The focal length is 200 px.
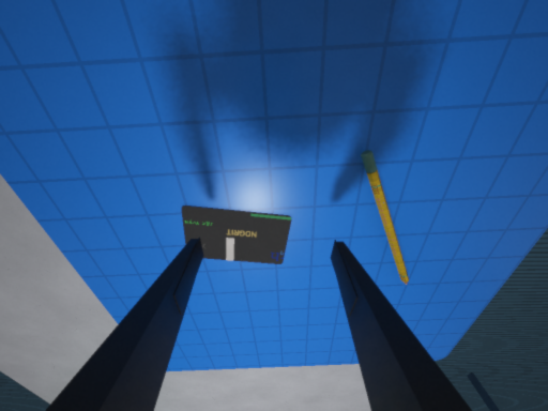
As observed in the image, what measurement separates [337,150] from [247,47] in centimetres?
7.8

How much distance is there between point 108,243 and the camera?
0.174 m

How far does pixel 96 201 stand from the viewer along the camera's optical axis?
15.3cm

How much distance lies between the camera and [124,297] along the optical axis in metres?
0.210

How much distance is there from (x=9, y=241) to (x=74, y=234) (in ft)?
0.192

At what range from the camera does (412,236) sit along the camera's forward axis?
0.573 feet

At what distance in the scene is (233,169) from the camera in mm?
142

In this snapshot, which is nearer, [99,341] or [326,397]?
[99,341]

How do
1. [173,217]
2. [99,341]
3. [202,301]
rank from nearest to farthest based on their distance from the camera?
1. [173,217]
2. [202,301]
3. [99,341]

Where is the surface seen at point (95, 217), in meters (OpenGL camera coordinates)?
(-0.140, -0.010, -0.161)

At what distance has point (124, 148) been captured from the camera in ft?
0.438

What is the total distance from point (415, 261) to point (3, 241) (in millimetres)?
361

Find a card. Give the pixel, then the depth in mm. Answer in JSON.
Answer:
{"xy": [238, 233], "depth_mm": 170}

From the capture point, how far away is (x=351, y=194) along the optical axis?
153 millimetres

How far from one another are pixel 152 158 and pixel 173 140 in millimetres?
21

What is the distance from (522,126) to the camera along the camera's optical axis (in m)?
0.130

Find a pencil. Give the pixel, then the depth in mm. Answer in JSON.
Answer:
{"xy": [384, 212], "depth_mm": 154}

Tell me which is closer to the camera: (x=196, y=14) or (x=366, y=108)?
(x=196, y=14)

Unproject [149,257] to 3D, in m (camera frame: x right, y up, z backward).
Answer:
(-0.112, -0.046, -0.183)
